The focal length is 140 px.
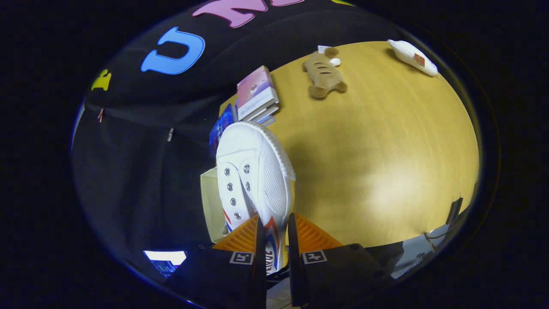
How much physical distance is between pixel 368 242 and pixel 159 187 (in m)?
1.19

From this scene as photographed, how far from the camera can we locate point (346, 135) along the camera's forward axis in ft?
1.10

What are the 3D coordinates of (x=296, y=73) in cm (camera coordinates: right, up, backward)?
(7.5, 41.4, -47.6)

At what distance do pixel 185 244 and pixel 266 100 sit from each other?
3.831 ft

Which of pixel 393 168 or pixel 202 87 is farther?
pixel 202 87

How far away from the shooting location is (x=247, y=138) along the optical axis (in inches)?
5.14

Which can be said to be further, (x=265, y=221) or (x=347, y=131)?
(x=347, y=131)

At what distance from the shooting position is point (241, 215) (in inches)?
5.15

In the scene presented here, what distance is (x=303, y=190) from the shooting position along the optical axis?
39.5 cm

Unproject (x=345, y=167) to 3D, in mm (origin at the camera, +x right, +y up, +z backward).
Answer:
(172, -22, -330)

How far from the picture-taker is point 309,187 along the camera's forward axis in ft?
1.26

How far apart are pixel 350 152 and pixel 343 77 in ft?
0.96

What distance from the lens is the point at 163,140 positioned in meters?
0.82

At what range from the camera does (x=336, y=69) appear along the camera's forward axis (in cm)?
32.4

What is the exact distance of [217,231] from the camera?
399 millimetres

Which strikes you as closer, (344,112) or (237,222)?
(237,222)

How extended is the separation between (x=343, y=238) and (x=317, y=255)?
33.7 centimetres
